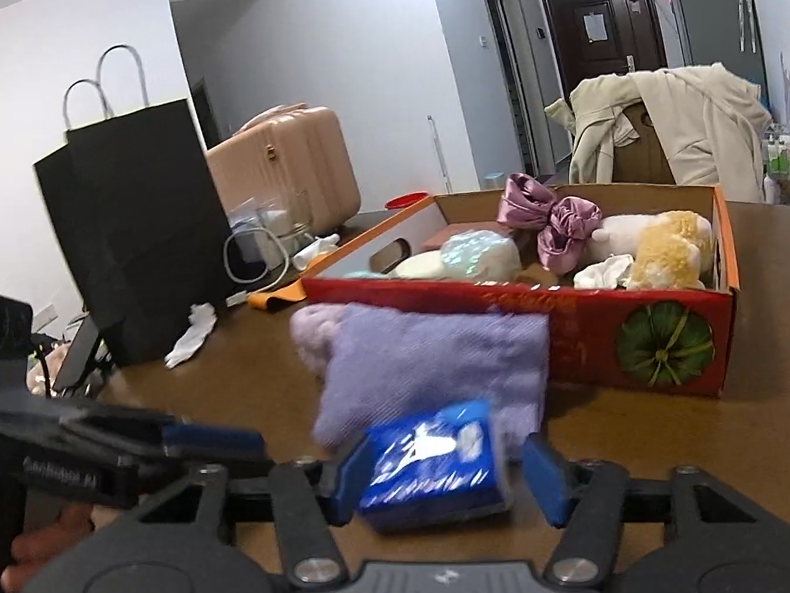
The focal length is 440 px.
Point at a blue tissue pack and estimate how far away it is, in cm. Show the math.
Location: (429, 461)
Edges: (413, 415), (437, 526)
Span in pixels = √((437 − 413)² + (526 − 415)²) = 114 px
Physical span ≈ 5.8 cm
Depth = focal length × physical span / span in pixels = 440 × 5.8 / 114 = 22.4 cm
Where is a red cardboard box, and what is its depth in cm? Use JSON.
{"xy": [671, 325], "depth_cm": 21.4}
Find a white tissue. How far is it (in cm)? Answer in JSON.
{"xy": [191, 335], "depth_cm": 49.1}
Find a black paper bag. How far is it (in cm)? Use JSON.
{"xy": [134, 231], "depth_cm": 44.5}
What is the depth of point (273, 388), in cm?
35.6
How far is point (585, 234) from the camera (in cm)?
37.3
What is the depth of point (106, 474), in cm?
11.6
